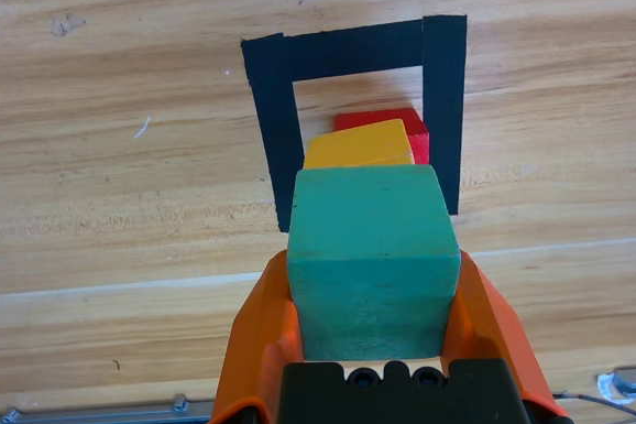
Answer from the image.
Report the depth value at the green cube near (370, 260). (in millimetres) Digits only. 101
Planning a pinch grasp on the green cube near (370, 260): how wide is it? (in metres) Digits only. 0.040
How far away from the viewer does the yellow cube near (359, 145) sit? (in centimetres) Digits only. 16.5
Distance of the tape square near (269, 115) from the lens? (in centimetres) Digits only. 21.6
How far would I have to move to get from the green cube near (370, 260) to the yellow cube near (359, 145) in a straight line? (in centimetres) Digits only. 7.5
